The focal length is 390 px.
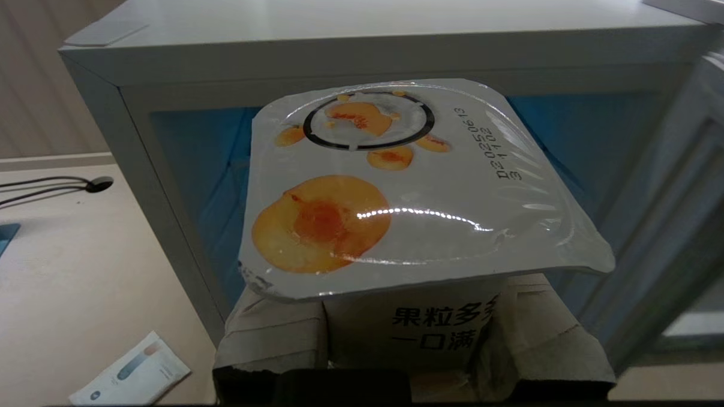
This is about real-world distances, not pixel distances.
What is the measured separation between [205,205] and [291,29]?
157mm

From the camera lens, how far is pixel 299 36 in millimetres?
208

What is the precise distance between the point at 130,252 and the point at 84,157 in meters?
0.353

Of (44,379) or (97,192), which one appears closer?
(44,379)

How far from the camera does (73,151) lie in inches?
35.01

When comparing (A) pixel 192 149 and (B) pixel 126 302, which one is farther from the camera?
(B) pixel 126 302

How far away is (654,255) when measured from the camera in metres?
0.240

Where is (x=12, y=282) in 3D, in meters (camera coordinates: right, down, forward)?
(-0.606, 0.138, 0.655)

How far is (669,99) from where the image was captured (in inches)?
9.09

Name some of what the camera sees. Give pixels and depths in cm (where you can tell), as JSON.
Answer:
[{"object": "mini fridge", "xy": [354, 55], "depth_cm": 21.3}, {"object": "cup", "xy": [414, 187]}]

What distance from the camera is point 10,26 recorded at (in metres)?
0.703

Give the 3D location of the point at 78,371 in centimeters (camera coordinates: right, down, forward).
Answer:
(-40.3, 23.9, 53.8)

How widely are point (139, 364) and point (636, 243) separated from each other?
60.7cm

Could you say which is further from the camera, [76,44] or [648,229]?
[648,229]

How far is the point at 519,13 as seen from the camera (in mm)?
233

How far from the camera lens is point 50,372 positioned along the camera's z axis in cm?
53.7

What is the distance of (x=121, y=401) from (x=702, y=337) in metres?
0.822

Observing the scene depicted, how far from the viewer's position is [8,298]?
632 millimetres
